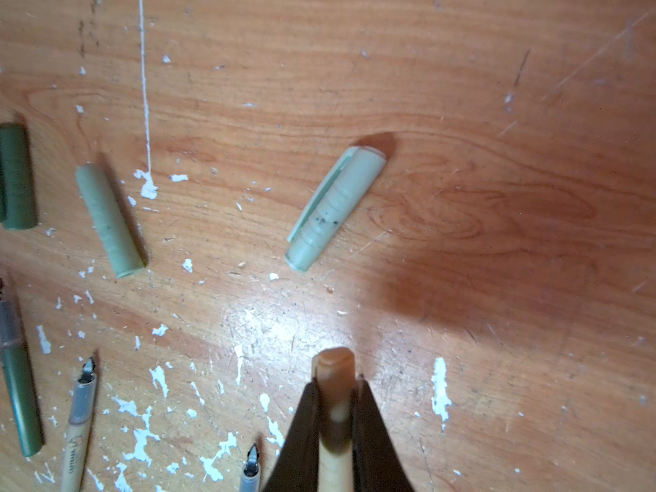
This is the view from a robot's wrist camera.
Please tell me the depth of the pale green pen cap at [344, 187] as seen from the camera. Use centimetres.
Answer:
11.0 cm
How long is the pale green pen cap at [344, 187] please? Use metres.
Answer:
0.057 m
